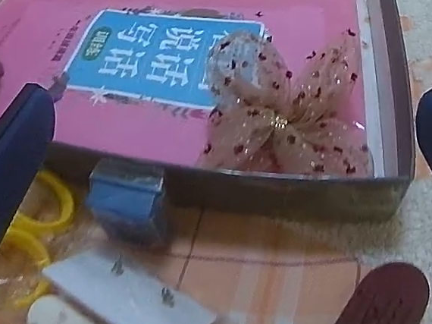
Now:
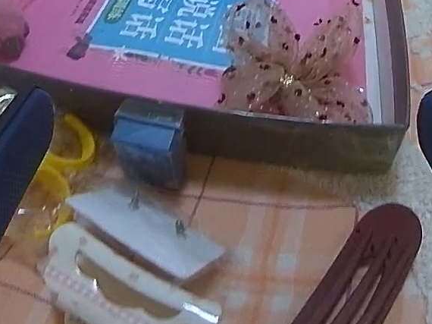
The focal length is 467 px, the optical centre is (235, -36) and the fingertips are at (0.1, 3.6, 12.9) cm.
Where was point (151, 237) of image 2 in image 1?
[136, 307]
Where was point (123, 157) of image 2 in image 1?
[102, 219]
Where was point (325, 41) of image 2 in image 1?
[319, 78]
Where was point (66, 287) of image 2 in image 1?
out of view
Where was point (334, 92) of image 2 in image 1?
[331, 136]
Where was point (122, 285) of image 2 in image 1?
out of view
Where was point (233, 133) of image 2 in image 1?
[221, 190]
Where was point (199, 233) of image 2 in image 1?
[188, 298]
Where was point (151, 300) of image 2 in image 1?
out of view
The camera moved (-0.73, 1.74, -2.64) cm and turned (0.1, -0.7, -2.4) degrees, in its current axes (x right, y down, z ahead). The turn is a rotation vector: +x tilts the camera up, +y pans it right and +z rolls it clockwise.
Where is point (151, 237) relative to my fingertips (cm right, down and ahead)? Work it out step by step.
In image 1: (136, 307)
Lens distortion: too large to triangulate
Depth by eye: about 16.5 cm
Right of the camera: about -3.4 cm
Down from the camera: about 11.1 cm
From the fingertips = (right, down, depth) - fingertips = (-3.4, 11.1, 16.5) - (0.1, 3.6, 12.9) = (-3.5, 7.5, 3.6) cm
Between the fingers? no
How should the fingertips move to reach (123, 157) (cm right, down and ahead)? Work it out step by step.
In image 1: (102, 219)
Lens distortion: too large to triangulate
Depth by eye: about 20.0 cm
Right of the camera: about -5.2 cm
Down from the camera: about 9.0 cm
From the fingertips = (right, down, depth) - fingertips = (-5.2, 9.0, 20.0) - (0.1, 3.6, 12.9) = (-5.3, 5.4, 7.1) cm
Between the fingers? no
